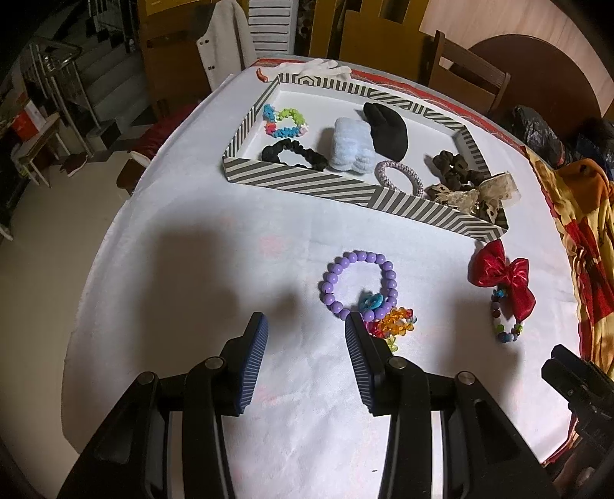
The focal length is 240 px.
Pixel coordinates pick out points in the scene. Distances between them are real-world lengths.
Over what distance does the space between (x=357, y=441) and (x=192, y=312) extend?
172 millimetres

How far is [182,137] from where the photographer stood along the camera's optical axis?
0.851ft

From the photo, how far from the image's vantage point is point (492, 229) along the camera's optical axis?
211 mm

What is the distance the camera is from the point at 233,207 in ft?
0.716

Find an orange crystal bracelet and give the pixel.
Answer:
[395, 324]

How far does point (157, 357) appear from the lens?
0.506 ft

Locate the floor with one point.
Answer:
(58, 215)

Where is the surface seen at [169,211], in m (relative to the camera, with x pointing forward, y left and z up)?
(0.210, 0.142, 0.048)

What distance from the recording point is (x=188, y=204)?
0.705 feet

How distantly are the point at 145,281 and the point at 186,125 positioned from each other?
0.250 meters

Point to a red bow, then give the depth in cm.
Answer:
(503, 276), 20.2 cm

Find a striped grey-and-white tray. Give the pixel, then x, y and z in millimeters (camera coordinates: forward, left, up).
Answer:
(307,183), at (215, 0, 70)

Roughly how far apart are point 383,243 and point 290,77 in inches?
11.88

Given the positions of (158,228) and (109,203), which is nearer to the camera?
(158,228)

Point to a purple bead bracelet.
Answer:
(359, 284)

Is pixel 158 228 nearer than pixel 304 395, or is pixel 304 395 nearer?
pixel 304 395

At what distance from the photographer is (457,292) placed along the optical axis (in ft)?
0.678

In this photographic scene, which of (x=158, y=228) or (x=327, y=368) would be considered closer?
(x=327, y=368)

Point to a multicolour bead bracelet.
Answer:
[507, 326]

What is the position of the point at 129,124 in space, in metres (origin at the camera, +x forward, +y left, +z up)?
(1.387, 1.577, 1.185)

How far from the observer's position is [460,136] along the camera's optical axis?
30.9 cm

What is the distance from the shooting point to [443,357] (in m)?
0.178

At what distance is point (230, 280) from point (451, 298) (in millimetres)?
211
